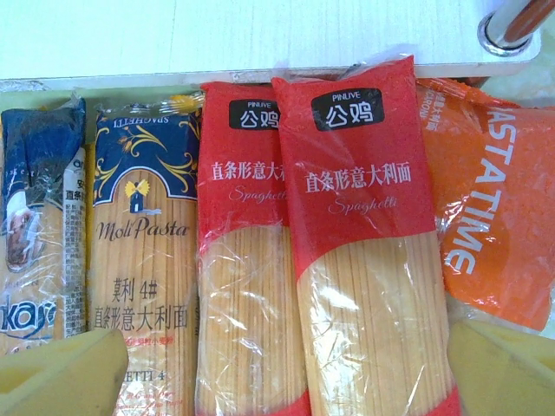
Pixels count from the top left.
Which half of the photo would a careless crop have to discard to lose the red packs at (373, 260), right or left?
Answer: right
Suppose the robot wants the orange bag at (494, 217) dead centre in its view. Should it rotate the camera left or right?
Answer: right
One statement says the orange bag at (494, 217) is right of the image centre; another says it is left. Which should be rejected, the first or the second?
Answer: the second
